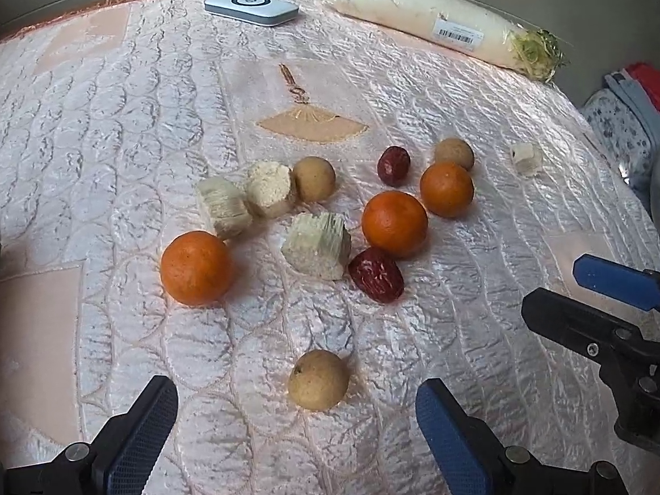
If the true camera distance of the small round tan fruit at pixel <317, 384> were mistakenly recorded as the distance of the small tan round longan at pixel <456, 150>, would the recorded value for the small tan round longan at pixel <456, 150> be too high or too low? too low
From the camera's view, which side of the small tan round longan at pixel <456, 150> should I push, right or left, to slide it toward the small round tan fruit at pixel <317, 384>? right
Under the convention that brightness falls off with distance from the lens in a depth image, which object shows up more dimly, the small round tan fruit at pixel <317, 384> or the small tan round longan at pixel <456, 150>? the small tan round longan
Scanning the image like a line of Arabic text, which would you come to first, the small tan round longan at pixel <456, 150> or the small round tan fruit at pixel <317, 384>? the small tan round longan
